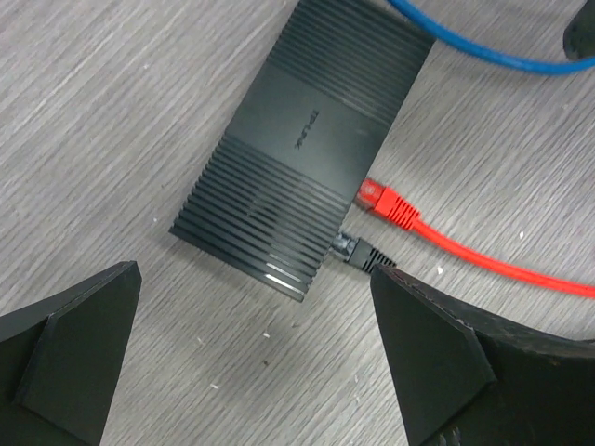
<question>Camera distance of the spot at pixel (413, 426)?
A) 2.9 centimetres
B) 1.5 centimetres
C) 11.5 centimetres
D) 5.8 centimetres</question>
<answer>C</answer>
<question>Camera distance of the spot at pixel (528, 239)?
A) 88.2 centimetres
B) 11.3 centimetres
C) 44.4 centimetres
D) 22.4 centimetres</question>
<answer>D</answer>
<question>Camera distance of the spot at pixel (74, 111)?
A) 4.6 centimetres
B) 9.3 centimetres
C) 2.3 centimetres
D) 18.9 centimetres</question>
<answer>D</answer>
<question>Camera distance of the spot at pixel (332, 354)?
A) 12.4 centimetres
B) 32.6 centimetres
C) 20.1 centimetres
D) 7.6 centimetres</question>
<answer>C</answer>
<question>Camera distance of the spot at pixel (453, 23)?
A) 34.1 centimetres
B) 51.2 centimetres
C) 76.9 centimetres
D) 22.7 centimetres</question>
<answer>D</answer>
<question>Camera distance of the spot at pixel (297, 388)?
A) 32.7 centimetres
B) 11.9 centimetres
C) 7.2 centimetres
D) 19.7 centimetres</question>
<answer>D</answer>
